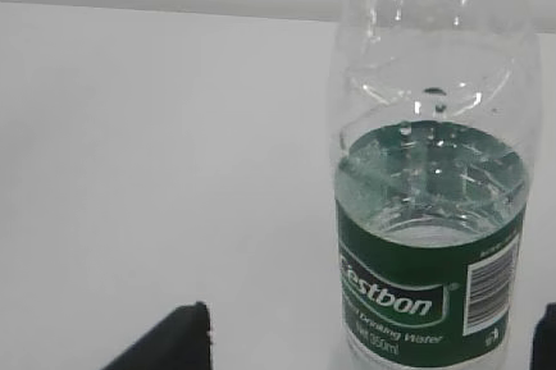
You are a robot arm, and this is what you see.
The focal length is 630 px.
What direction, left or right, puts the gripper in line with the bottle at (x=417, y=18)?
Right.
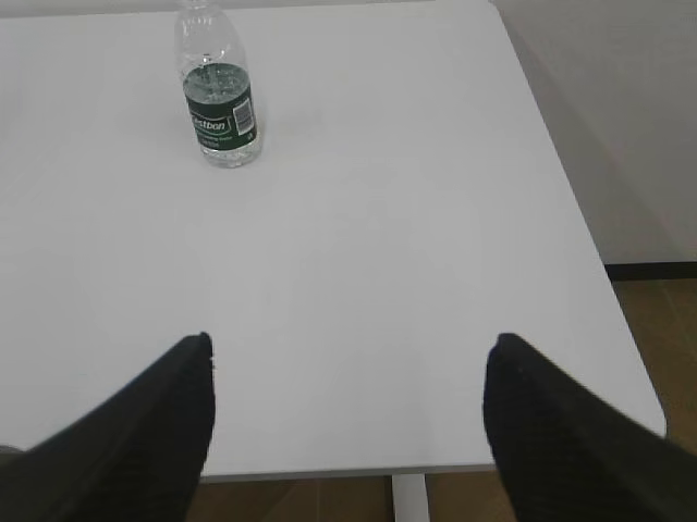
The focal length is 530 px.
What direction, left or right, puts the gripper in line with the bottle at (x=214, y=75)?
Left.
